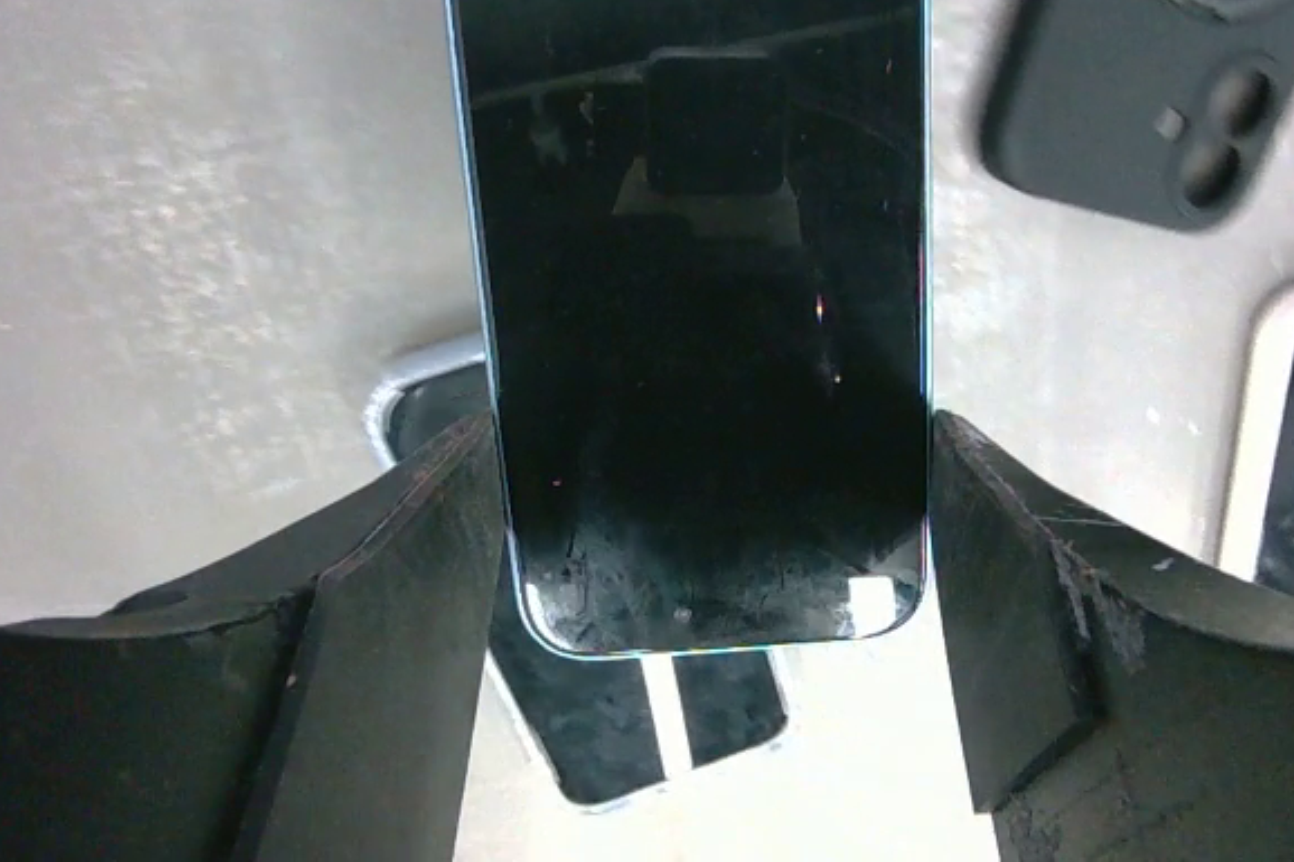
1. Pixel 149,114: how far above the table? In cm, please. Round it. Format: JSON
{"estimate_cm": 0}
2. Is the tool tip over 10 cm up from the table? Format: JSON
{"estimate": false}
